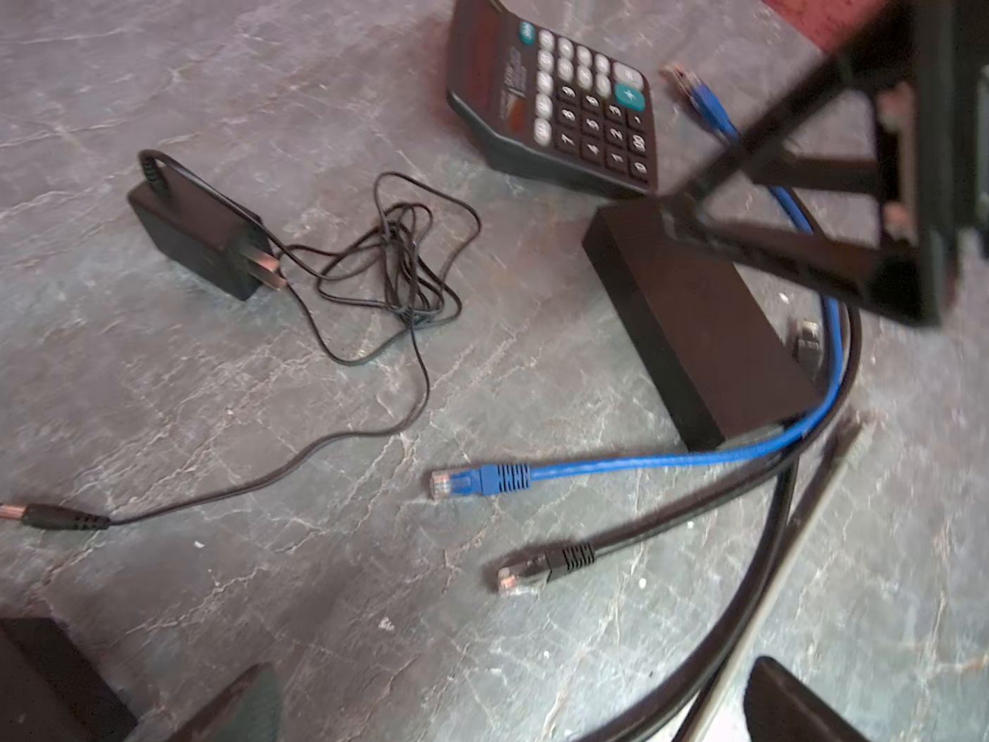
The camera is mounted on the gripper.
<question>Which is nearer to bumping into the bottom border of the picture: the blue plug seen at (x=463, y=482) or the switch seen at (x=696, y=328)?</question>
<answer>The blue plug</answer>
<question>Annotating this image, I draw a line starting at the switch seen at (x=696, y=328) and ending at the gripper. Does it head right or left?</question>
<answer>Left</answer>
<question>If I'm facing the camera, should I look to my right or left of the blue plug seen at (x=463, y=482) to find the switch seen at (x=696, y=328)?</question>
<answer>Left</answer>
<question>Scanning the photo from top to bottom, do you reach the blue plug seen at (x=463, y=482) before the switch seen at (x=696, y=328)?</question>
<answer>No</answer>
